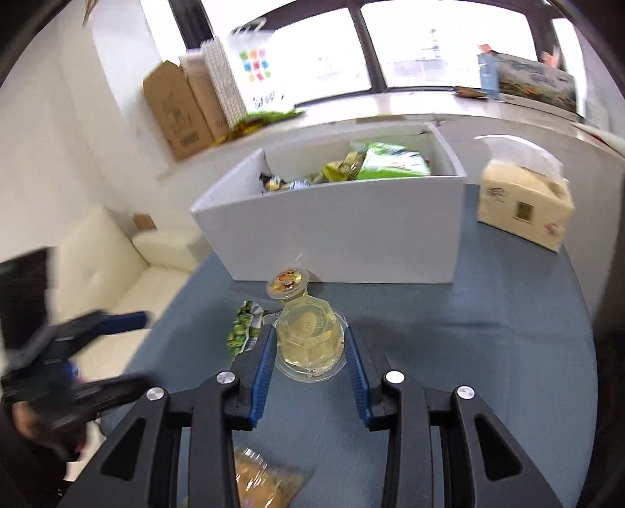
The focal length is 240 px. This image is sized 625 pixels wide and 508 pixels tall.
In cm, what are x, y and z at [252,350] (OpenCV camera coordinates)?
(-2.3, 3.4, 9.6)

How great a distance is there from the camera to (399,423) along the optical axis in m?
0.055

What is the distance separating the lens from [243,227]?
0.254 metres

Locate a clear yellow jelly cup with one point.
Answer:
(310,340)

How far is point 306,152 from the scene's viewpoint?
0.372 meters

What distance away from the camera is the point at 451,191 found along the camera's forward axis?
0.157 metres

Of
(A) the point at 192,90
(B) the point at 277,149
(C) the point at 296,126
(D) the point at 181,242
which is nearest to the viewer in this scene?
(B) the point at 277,149

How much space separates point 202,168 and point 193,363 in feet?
1.866

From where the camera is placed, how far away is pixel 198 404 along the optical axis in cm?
6.2

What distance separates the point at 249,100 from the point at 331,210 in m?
0.735

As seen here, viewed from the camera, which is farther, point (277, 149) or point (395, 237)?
point (277, 149)

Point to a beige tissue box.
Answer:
[524, 207]

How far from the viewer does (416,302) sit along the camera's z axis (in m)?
0.220

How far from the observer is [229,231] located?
0.266m

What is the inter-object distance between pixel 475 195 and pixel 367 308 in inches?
11.06

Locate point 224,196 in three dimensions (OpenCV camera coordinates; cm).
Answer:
(-12.0, -10.5, 31.9)

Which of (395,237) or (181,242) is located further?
(181,242)

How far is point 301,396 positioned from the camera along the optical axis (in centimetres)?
18.8

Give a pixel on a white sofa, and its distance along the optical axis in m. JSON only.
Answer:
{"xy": [116, 258], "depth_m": 0.955}

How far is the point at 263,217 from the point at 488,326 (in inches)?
9.63
